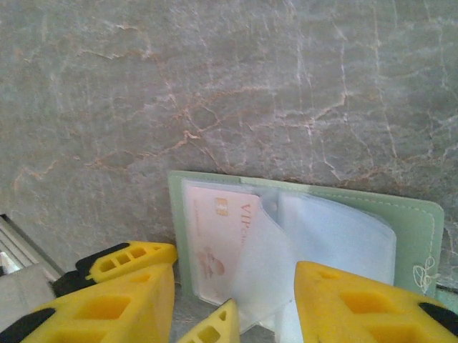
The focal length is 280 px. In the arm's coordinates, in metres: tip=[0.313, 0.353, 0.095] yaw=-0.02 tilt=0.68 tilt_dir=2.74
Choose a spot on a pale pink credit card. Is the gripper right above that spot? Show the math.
Pale pink credit card: at (220, 214)
Going straight down, the gripper lands at: (311, 213)
Error right in the image ~ -0.061 m
Error up in the image ~ -0.014 m
Image right, in the arm's axes = (cos(yaw), sin(yaw)) = (cos(-0.02), sin(-0.02)) = (1.000, -0.020)
Image up, in the arm's axes = (-sin(yaw), cos(yaw)) = (0.020, 1.000)
Move = error right * image right + error up * image up = -0.061 * (1.000, -0.020) + (-0.014) * (0.020, 1.000) = (-0.061, -0.013) m
Goal = tip + move = (0.313, 0.353) + (-0.061, -0.013) = (0.252, 0.340) m
Length of the move = sqrt((-0.061)**2 + (-0.013)**2) = 0.062 m
Lined up (within 0.02 m)? 0.062 >= 0.02, so no
